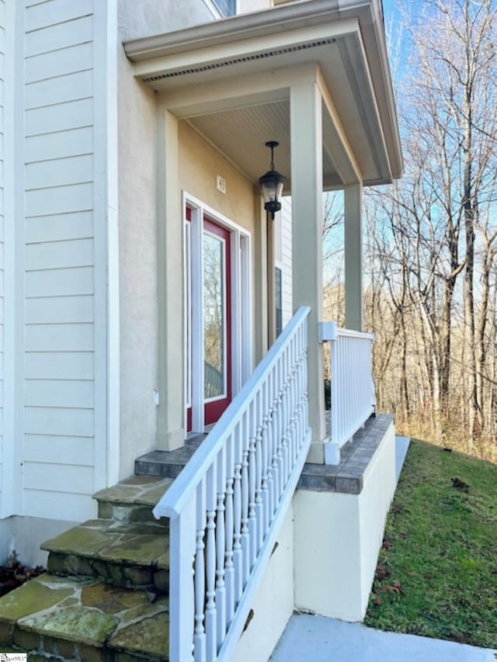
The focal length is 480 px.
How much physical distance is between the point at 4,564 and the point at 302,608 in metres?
2.04

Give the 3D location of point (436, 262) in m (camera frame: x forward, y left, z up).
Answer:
(11.89, -4.63, 1.68)

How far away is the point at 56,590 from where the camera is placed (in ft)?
8.29

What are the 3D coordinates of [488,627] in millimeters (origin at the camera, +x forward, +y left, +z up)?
(3010, -1492, -1848)

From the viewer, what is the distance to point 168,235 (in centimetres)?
382

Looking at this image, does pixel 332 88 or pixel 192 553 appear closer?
pixel 192 553

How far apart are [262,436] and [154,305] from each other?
1.60 meters

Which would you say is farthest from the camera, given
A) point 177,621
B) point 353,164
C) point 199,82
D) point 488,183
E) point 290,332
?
point 488,183

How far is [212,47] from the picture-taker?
11.0ft

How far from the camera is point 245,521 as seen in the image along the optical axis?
2311mm

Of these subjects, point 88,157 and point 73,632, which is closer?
point 73,632

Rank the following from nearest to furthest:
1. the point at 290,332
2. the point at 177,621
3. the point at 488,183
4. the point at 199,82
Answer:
the point at 177,621 < the point at 290,332 < the point at 199,82 < the point at 488,183

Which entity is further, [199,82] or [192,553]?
[199,82]

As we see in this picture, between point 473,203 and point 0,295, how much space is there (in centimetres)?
1101

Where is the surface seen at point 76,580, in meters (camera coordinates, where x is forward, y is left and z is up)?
(2.63, 0.94, -1.36)

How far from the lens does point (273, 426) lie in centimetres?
276

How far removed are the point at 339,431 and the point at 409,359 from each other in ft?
30.3

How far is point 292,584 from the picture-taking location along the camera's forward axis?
320 cm

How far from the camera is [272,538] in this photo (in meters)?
2.60

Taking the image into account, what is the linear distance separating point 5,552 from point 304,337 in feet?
8.29

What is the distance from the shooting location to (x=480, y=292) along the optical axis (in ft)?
36.4

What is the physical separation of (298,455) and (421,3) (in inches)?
488

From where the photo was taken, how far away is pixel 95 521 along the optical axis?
310cm
